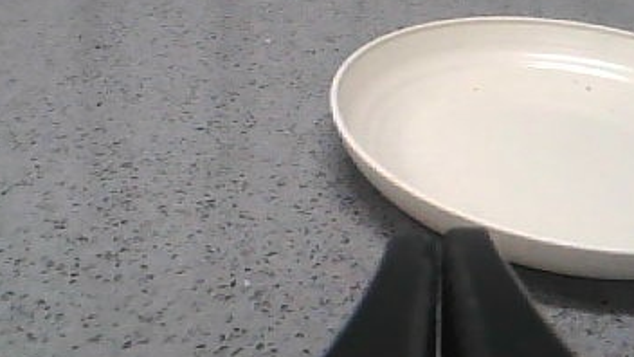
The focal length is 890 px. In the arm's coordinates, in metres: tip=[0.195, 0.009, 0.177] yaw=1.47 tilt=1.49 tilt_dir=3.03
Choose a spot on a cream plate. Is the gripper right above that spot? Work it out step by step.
Cream plate: pixel (609, 152)
Going straight down, the gripper lands: below the image
Gap right in the image ≈ 0.088 m
Gap up in the image ≈ 0.225 m
Image right, in the arm's axes = (cos(yaw), sin(yaw)) = (cos(1.47), sin(1.47)) = (0.101, 0.995)
Image up, in the arm's axes = (-sin(yaw), cos(yaw)) = (-0.995, 0.101)
Move = gap right * image right + gap up * image up = 0.088 * (0.101, 0.995) + 0.225 * (-0.995, 0.101) = (-0.215, 0.110) m
Target = tip + move = (0.195, 0.009) + (-0.215, 0.110) = (-0.020, 0.119) m
Distance to move = sqrt((-0.215)^2 + 0.110^2) = 0.242 m
Lined up (within 0.02 m)? 0.242 >= 0.02, so no
